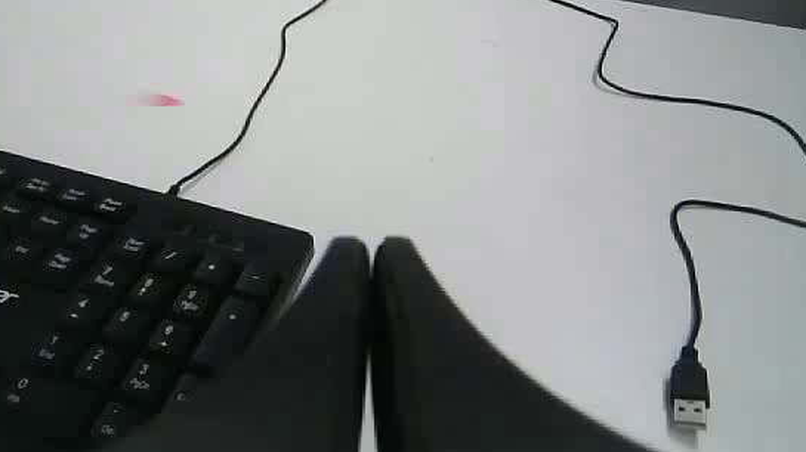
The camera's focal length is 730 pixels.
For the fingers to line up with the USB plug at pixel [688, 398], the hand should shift 13.9 cm to the right.
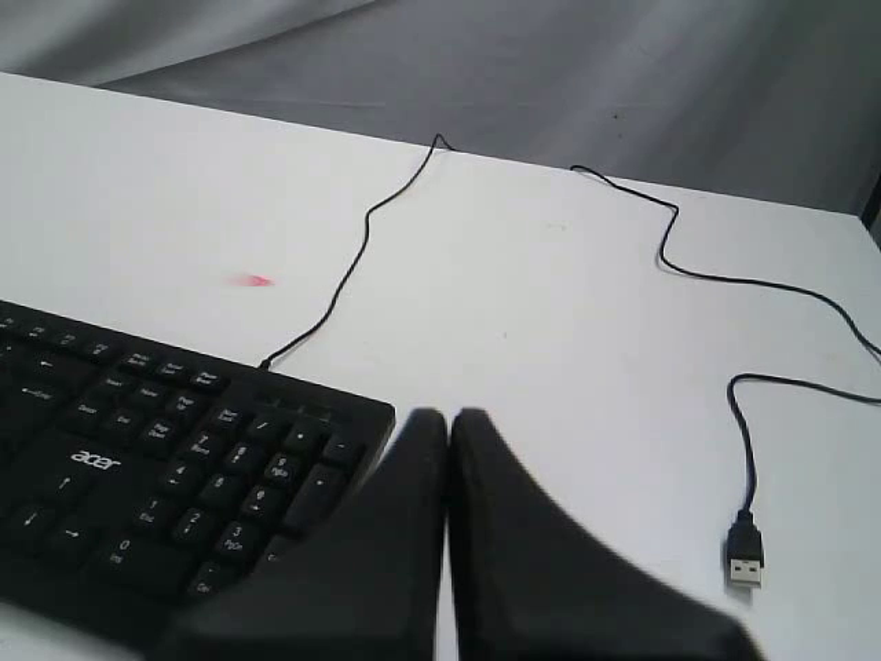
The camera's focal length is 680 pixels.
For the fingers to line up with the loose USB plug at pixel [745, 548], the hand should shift 14.0 cm to the right.
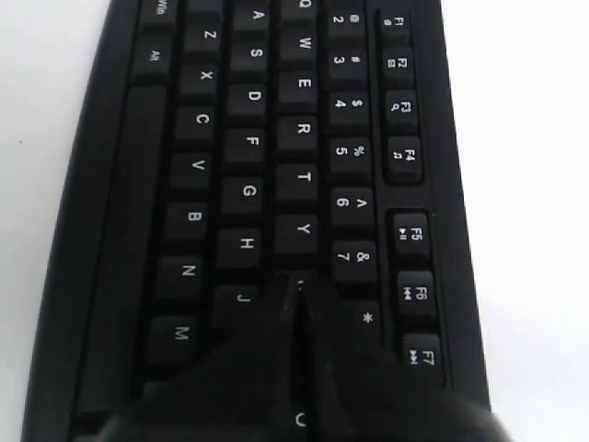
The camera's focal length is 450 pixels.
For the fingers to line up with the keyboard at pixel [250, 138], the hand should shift 1.7 cm to the left.
